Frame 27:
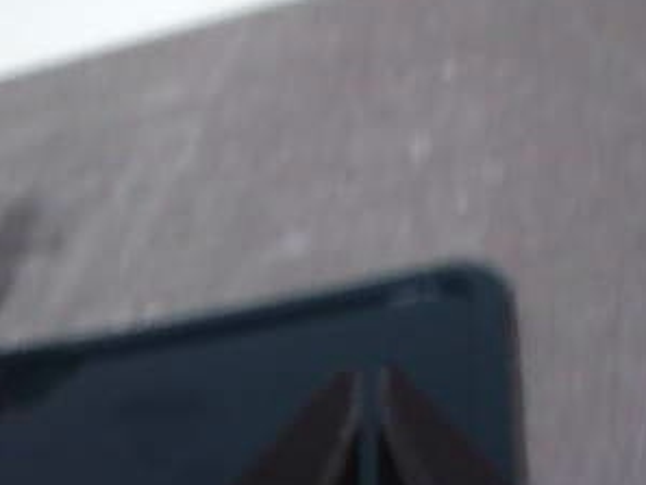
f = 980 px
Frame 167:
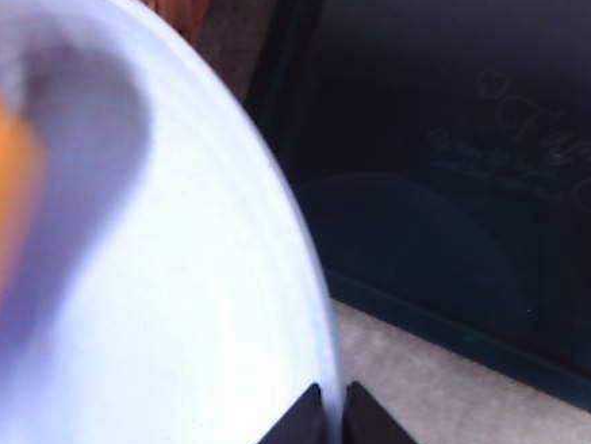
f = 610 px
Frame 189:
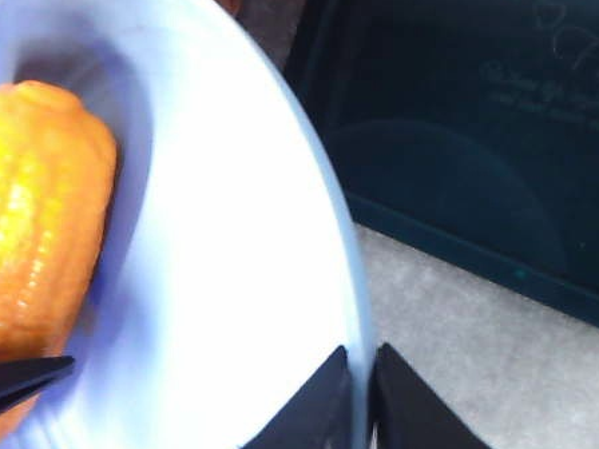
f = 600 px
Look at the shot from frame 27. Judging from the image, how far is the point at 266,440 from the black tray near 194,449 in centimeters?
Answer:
3.0 cm
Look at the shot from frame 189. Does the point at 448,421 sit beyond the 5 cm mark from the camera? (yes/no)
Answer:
yes
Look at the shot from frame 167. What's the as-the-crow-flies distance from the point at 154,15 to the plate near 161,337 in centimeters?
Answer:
7.0 cm
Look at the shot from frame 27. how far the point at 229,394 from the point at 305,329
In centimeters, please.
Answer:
4.3 cm
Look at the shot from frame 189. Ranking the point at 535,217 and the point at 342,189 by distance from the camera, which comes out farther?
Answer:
the point at 342,189
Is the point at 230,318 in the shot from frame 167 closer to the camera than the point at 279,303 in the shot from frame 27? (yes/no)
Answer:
yes
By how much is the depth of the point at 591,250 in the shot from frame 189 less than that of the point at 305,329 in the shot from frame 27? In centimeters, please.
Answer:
22.3 cm
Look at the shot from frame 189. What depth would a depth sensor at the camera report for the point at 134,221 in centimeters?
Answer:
18.1 cm
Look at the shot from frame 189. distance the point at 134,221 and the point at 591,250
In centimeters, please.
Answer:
15.2 cm
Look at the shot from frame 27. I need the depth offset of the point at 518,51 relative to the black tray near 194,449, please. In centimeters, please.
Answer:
17.7 cm
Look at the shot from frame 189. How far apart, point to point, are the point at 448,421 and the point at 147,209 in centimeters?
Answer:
11.5 cm
